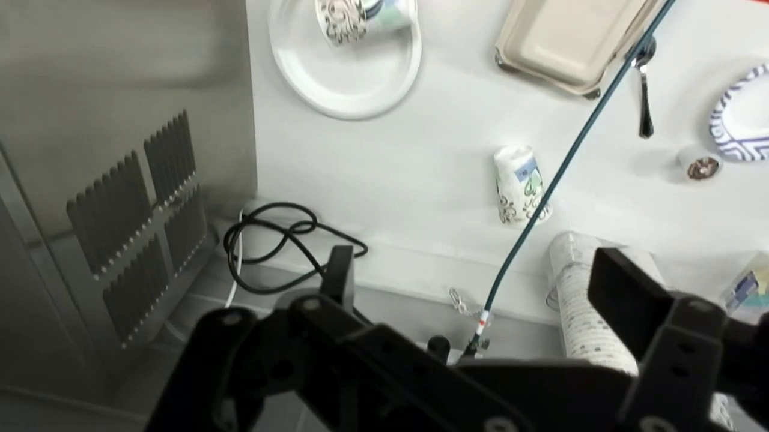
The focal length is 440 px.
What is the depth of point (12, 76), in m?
0.303
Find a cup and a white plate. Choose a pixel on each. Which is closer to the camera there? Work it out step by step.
Cup: at (353, 20), depth ≈ 61.7 cm
White plate: at (351, 80), depth ≈ 68.8 cm
Compare the depths: 61.7 < 68.8
Closer to the camera: cup
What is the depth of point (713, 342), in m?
0.093
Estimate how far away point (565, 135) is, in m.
0.697
